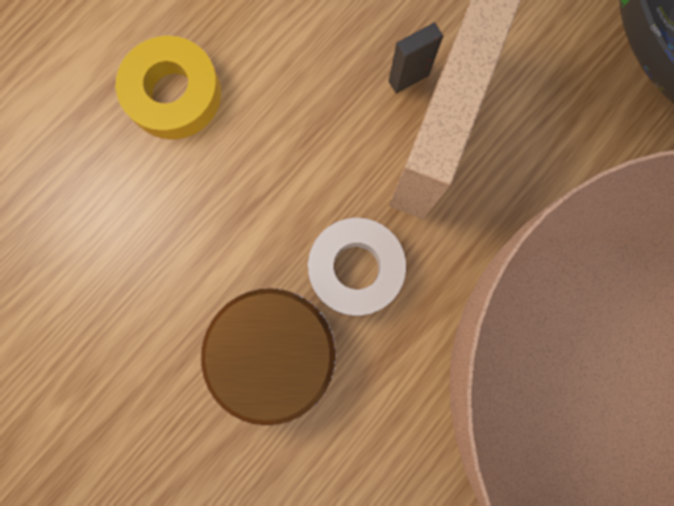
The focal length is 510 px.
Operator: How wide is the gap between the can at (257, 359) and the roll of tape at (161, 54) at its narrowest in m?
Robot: 0.126 meters
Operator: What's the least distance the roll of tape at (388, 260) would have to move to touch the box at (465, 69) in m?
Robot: 0.019 meters
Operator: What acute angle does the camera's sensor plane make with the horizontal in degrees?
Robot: 8°
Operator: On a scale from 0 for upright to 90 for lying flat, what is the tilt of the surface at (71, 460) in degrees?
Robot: 90°
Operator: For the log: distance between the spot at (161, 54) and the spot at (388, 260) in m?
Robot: 0.217 meters
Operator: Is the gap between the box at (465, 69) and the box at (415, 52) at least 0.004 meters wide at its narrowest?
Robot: yes
